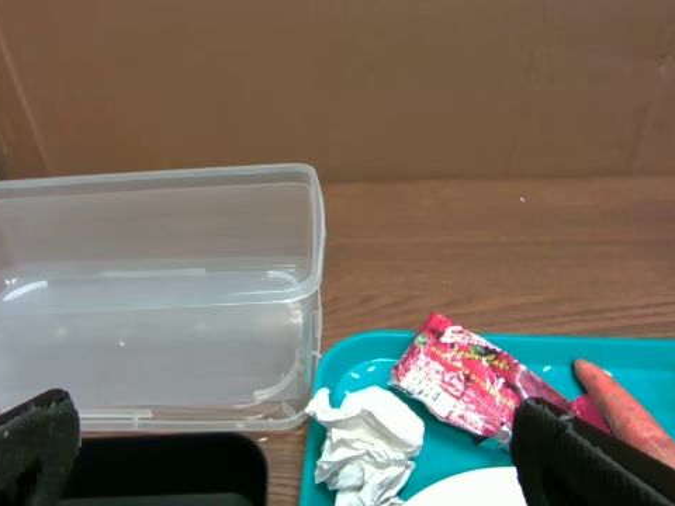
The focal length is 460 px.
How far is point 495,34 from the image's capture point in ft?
1.739

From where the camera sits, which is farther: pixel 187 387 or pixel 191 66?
pixel 191 66

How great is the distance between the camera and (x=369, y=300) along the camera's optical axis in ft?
1.320

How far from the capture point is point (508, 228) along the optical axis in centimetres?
50.4

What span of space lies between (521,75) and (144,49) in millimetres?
458

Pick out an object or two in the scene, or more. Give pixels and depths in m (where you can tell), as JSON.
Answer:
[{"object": "black tray", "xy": [156, 471], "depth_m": 0.237}, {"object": "clear tub", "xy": [127, 294]}]

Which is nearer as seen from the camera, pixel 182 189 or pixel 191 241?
pixel 182 189

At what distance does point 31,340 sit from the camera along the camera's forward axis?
0.834 ft

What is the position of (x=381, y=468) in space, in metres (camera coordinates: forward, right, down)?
(0.235, 0.022, 0.110)

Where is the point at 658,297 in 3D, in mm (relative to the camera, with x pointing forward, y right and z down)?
(400, 265, 37)

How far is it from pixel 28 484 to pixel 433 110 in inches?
22.53

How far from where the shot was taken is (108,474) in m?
0.237

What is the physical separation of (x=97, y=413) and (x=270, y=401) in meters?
0.116

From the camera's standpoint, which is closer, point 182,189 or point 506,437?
point 506,437

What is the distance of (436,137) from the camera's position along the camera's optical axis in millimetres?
593

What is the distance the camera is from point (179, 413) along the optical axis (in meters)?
0.286

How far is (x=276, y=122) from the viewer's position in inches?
23.29
